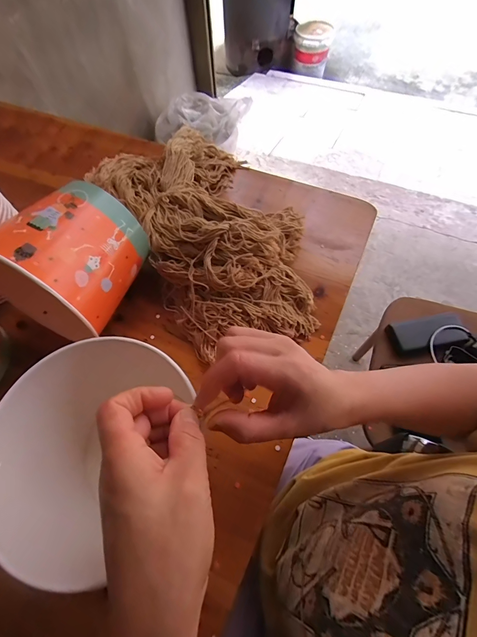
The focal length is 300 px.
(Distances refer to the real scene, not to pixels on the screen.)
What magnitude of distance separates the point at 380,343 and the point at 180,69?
1.233 metres

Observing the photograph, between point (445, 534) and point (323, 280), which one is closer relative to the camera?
point (445, 534)

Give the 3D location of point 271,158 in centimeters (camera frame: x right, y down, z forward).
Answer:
(16.7, -81.9, 152.9)

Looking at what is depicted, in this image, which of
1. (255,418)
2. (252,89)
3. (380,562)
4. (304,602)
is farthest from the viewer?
(252,89)

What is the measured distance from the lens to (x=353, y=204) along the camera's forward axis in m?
0.480

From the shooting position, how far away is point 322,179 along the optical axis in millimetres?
1476

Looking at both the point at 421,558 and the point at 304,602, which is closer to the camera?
the point at 421,558

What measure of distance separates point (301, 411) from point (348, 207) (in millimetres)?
378

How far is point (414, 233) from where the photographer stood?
1.299 m

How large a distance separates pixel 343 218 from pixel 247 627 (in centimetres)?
56.2

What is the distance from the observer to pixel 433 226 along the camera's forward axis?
133.0 centimetres

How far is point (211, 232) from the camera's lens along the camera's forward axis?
369 millimetres

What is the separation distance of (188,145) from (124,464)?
0.472 meters

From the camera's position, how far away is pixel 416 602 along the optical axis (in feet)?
0.687

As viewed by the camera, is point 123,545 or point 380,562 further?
point 380,562

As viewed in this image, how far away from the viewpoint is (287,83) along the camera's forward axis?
2196 millimetres

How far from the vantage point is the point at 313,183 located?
4.861 ft

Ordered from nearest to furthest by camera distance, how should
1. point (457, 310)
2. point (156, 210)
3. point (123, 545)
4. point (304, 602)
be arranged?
point (123, 545), point (304, 602), point (156, 210), point (457, 310)

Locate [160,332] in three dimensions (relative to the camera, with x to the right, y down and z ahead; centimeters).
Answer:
(-10.4, 1.8, 39.6)

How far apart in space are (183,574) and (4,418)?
0.657 feet

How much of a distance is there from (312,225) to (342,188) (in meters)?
1.144

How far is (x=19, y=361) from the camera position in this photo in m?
0.399

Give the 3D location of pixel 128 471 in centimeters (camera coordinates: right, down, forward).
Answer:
(-5.8, 7.9, 15.8)
